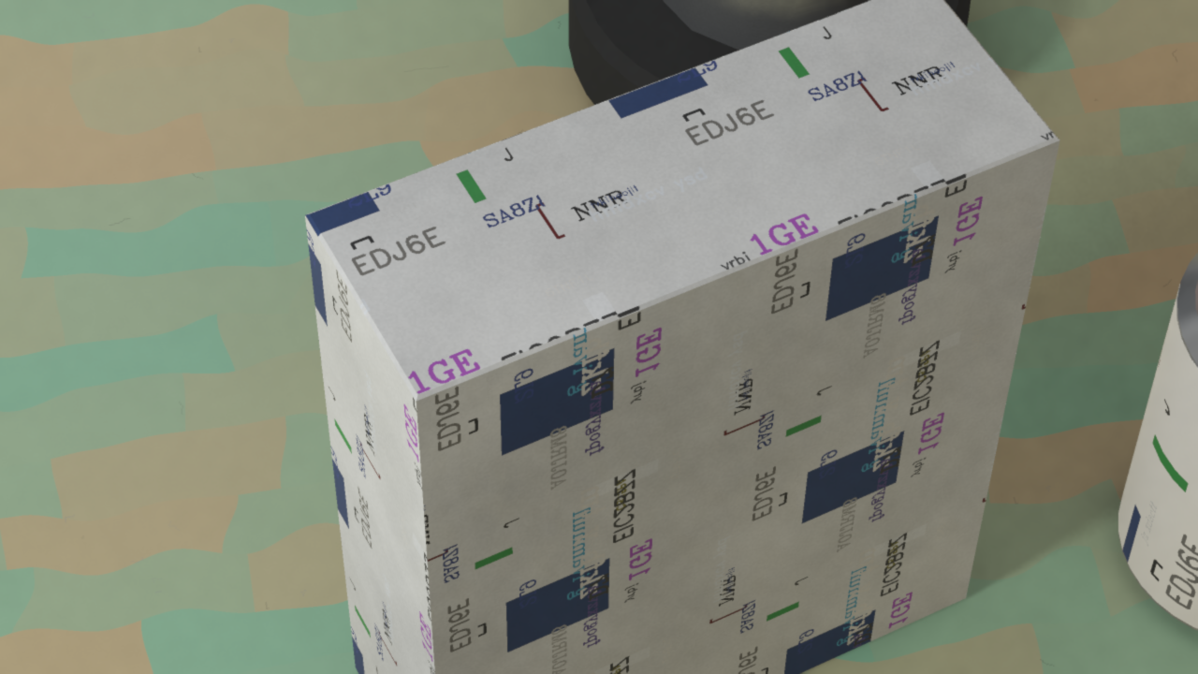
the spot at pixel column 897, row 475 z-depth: 746 mm
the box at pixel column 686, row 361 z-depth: 657 mm
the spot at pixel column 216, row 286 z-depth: 889 mm
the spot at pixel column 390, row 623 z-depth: 734 mm
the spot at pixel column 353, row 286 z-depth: 635 mm
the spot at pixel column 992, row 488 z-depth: 845 mm
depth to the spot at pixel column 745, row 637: 773 mm
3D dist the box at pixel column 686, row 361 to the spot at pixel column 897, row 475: 110 mm
